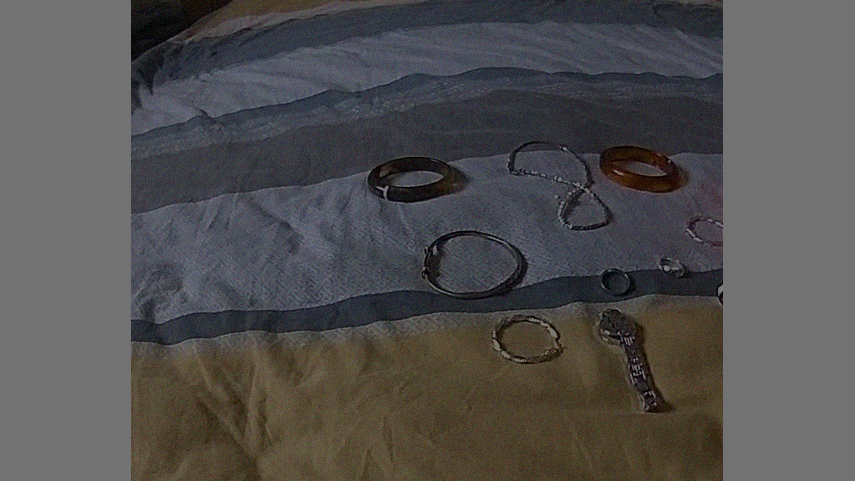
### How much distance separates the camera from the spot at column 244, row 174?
Roughly 539 millimeters.

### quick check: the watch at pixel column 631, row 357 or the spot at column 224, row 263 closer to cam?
The watch at pixel column 631, row 357 is closest.

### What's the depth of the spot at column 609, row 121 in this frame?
Approximately 553 millimeters.

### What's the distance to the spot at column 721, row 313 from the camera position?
Depth: 305 millimeters.

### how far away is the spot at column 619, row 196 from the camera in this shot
Somewhere near 426 millimeters.

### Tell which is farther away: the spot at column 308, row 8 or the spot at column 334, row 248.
Looks like the spot at column 308, row 8.

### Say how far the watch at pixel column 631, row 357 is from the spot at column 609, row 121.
Roughly 348 millimeters in a straight line.

